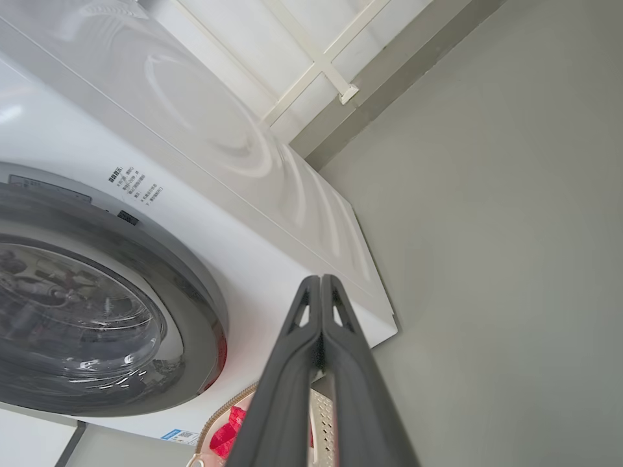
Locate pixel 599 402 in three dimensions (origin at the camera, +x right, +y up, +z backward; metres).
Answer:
(0.318, -0.186, -0.337)

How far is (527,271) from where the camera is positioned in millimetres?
471

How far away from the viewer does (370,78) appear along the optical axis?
3.642ft

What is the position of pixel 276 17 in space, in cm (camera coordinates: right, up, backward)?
(-11.3, 70.7, -102.4)

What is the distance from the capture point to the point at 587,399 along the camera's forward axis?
1.135 feet

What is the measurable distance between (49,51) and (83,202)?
15.4 cm

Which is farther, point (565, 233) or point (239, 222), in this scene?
point (565, 233)

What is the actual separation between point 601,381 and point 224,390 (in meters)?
0.57

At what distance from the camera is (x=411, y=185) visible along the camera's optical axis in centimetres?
76.9

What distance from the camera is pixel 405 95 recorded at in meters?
1.02

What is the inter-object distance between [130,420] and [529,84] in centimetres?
109.6

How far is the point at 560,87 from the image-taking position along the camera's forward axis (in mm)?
600

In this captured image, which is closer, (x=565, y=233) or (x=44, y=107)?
(x=44, y=107)

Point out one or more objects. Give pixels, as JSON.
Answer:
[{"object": "door", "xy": [44, 311]}]

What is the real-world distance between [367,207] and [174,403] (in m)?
0.61

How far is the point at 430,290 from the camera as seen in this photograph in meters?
0.58

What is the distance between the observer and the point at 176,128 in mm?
402

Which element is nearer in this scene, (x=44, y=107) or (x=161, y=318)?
(x=44, y=107)
